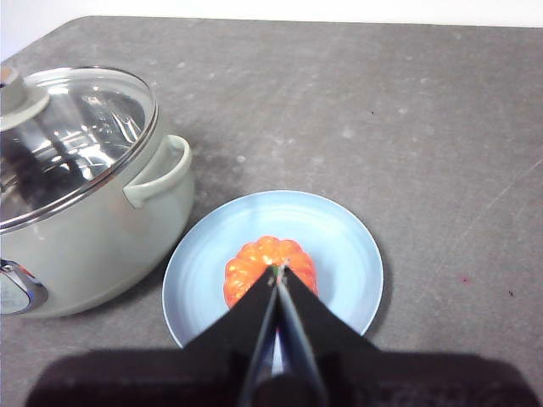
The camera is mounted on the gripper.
the surface at x=86, y=93 camera depth: 42.0 centimeters.
depth order the surface at x=140, y=16 vs the surface at x=191, y=345 - farther: The surface at x=140, y=16.
camera-to-surface at x=361, y=329 distance: 30.9 centimeters.
the surface at x=477, y=309 distance to camera: 32.3 centimeters.
estimated depth of the surface at x=130, y=114: 41.3 centimeters.
depth at the surface at x=75, y=153: 44.1 centimeters.
